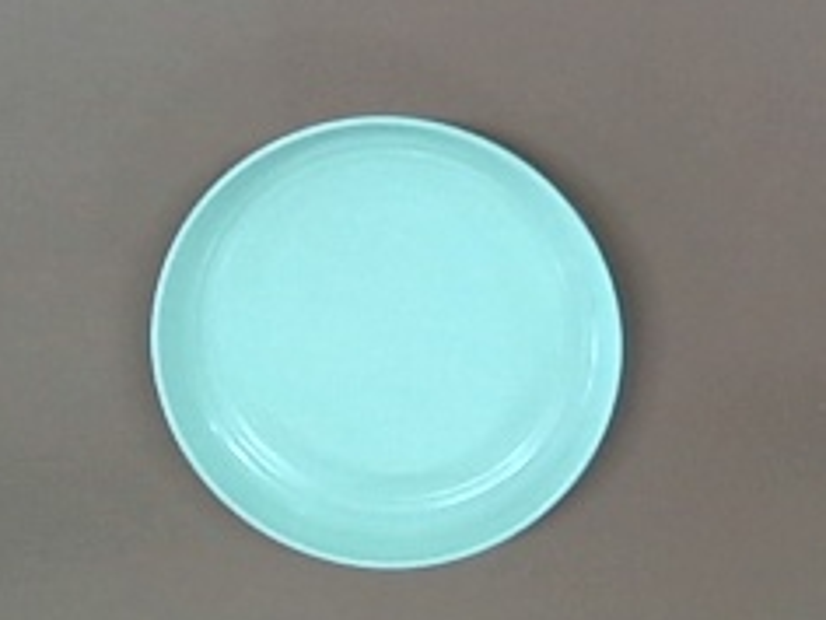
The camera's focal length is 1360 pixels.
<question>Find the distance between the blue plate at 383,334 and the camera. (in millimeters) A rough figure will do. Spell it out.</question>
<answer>five hundred ninety-three millimetres</answer>
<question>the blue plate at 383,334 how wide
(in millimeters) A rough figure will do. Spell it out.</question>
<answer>one hundred ninety-nine millimetres</answer>
